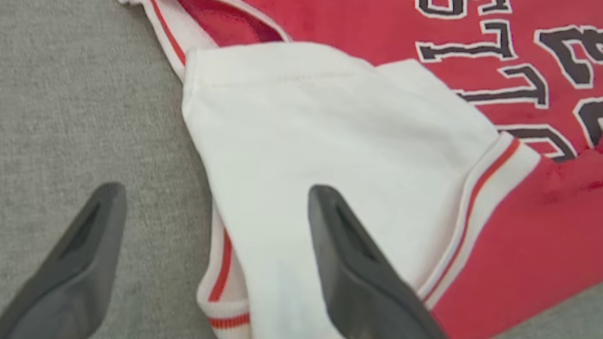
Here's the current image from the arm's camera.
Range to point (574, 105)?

26.9 centimetres.

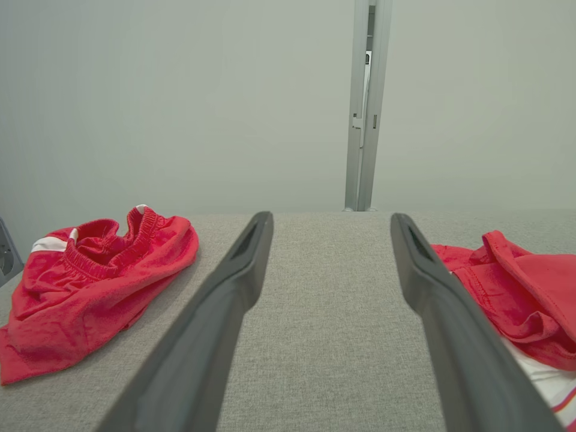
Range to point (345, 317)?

28.8 centimetres.

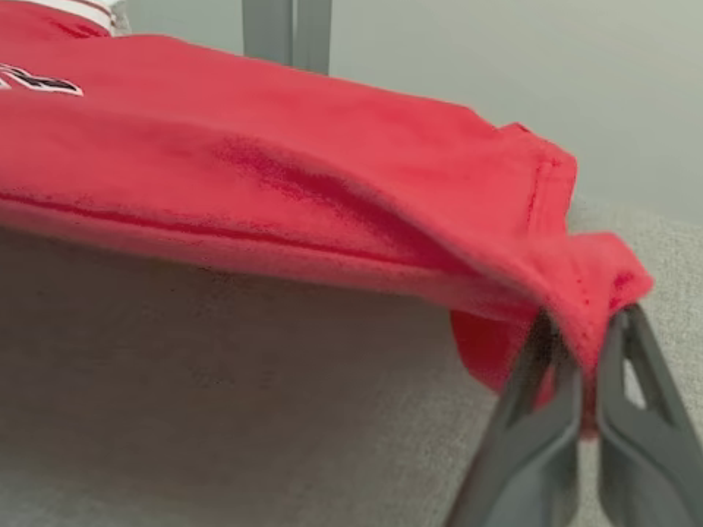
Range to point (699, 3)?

50.0 centimetres.

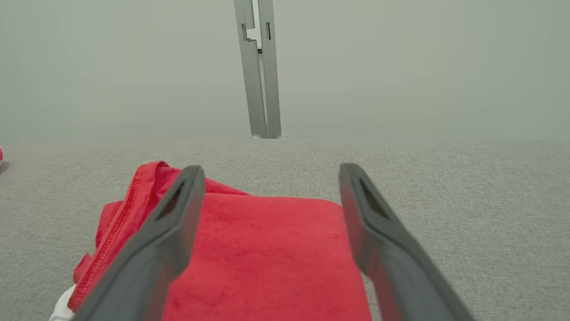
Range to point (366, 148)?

46.6 centimetres.

